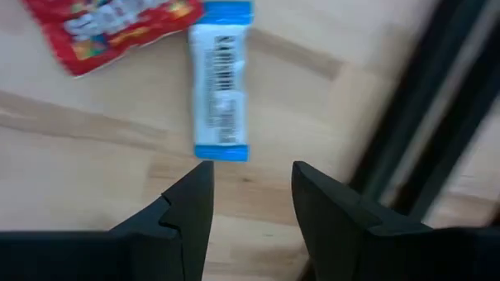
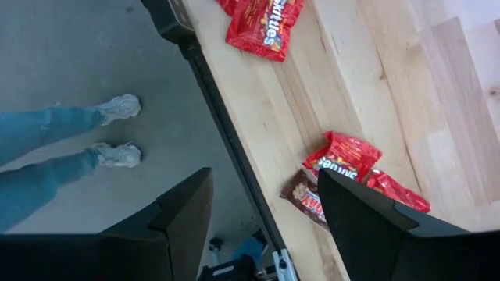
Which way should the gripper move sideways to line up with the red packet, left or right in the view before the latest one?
left
